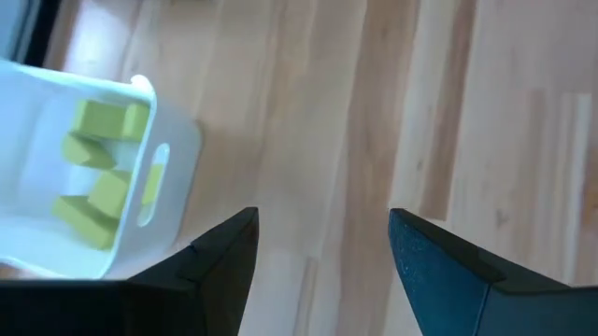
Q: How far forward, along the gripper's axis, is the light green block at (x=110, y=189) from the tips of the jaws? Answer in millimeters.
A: Around 124 mm.
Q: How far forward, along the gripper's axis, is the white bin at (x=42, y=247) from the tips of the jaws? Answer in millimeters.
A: Around 95 mm.
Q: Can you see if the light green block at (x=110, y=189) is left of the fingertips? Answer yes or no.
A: Yes.
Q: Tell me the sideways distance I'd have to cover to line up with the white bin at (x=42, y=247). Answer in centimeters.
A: Left: 20.5 cm.
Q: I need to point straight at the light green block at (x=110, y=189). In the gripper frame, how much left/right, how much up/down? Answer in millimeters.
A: Left: 163 mm / down: 42 mm.
